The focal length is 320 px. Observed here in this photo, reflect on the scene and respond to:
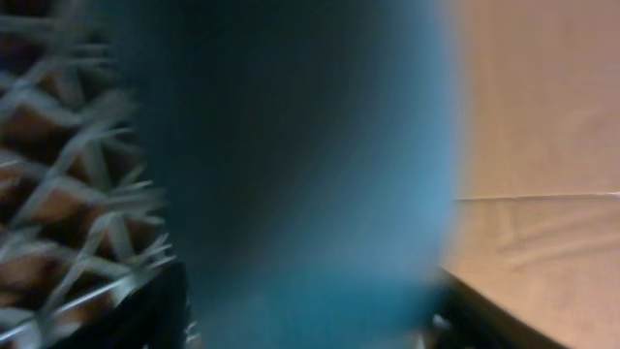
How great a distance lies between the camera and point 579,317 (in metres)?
0.412

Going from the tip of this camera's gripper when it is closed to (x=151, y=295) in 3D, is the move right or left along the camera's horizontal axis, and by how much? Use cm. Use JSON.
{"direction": "left", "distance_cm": 3.6}

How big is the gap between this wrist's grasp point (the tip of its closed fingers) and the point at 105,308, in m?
0.184

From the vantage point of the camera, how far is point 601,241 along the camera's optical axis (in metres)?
0.376

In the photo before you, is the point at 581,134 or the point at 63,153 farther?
the point at 581,134

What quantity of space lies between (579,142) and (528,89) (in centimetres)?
8.3

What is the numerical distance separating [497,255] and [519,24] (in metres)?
0.311

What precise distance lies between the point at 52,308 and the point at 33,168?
0.086m

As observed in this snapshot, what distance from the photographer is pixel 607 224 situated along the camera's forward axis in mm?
368

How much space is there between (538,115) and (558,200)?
11.0cm

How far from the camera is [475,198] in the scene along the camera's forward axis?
45.6 cm

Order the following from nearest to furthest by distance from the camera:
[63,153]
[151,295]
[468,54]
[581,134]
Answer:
[151,295], [63,153], [581,134], [468,54]

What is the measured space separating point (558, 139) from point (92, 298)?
19.28 inches

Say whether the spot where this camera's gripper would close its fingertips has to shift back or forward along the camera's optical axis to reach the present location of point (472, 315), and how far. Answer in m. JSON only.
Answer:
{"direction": "back", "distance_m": 0.030}

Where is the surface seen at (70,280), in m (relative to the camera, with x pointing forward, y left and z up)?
(0.196, 0.149, -0.068)

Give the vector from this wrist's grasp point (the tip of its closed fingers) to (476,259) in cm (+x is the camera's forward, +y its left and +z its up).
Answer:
(38.5, -26.0, -9.7)

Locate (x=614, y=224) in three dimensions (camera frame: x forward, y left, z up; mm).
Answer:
(364, -359, -60)

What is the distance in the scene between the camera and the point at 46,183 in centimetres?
19.3

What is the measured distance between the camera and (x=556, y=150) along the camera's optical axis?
1.240ft

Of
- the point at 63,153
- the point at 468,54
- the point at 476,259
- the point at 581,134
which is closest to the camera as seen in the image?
the point at 63,153

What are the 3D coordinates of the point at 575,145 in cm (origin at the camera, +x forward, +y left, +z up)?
(36.5, -31.6, 3.2)

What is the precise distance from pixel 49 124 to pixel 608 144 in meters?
0.521

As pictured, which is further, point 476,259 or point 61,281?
point 476,259

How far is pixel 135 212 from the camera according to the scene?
0.227 m

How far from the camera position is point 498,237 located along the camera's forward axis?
1.479 feet

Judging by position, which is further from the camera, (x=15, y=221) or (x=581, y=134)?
(x=581, y=134)

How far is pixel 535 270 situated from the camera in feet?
1.414
